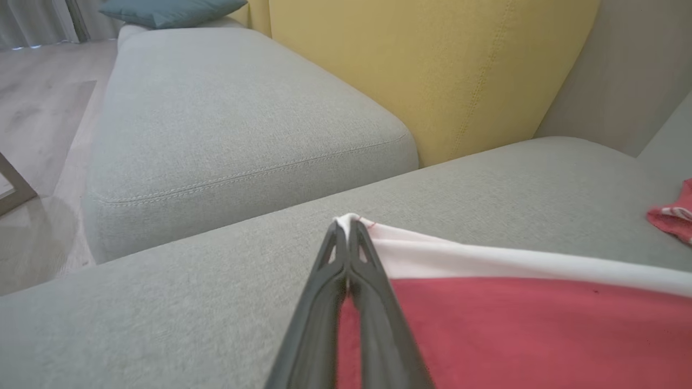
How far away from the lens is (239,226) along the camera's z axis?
0.254m

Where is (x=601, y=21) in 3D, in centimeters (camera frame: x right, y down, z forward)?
(51.3, -37.0, 49.2)

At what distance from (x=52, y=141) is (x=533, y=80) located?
5.332 feet

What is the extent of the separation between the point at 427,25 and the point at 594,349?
0.537 metres

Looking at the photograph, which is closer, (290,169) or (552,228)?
(552,228)

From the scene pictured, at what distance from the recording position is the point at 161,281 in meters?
0.197

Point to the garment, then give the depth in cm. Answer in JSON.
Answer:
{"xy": [519, 314], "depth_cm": 17.1}

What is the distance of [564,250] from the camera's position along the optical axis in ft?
0.758

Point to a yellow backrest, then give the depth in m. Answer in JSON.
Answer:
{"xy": [433, 71], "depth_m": 0.498}

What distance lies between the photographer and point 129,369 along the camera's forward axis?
14.6cm

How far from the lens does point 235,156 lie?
1.243 feet

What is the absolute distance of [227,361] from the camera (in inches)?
6.00

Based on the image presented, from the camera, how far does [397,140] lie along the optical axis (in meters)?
0.499

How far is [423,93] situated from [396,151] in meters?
0.145

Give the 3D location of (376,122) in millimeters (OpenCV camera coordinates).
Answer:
(57, -158, 498)

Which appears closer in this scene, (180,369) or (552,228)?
(180,369)

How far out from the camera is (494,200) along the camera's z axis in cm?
29.1

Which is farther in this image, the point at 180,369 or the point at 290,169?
the point at 290,169

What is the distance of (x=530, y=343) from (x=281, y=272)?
0.565 feet
